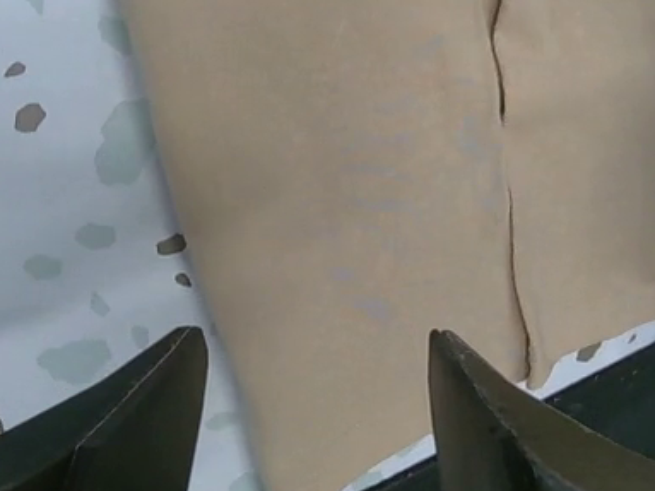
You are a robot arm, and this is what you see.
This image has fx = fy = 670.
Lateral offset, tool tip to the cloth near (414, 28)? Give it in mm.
Right: 30mm

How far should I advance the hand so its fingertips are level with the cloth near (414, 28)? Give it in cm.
11.3cm

